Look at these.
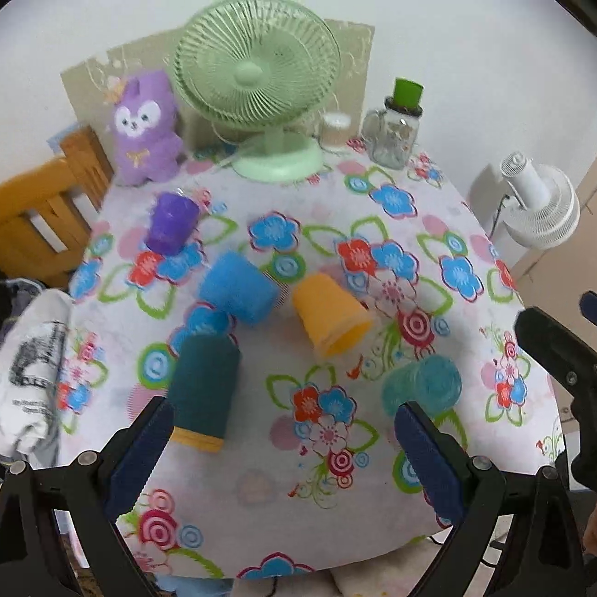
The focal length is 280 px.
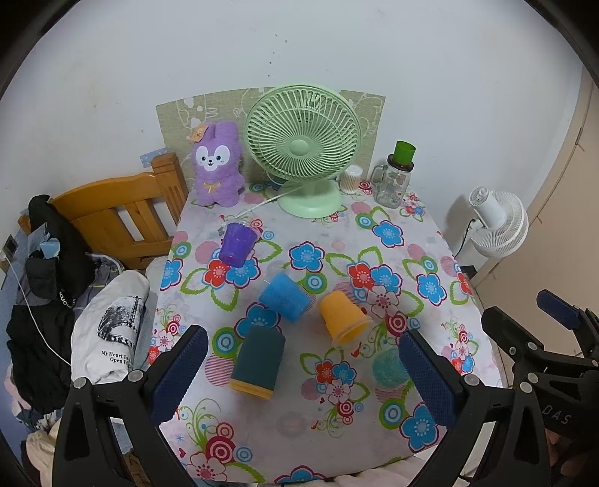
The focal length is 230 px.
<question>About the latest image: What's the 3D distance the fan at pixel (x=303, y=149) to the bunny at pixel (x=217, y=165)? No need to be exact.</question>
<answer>10 inches.</answer>
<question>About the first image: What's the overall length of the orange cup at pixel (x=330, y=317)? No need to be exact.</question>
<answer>4 inches.</answer>
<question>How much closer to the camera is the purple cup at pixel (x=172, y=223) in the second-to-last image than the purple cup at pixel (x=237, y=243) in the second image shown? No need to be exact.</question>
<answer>4 inches.</answer>
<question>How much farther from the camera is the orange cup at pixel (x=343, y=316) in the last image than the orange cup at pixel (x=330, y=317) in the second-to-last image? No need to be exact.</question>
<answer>3 inches.</answer>
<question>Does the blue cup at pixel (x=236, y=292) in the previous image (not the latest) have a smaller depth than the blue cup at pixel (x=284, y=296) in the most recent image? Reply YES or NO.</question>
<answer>YES.</answer>
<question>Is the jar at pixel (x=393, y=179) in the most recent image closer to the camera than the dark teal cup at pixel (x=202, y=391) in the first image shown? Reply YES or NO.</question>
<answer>NO.</answer>
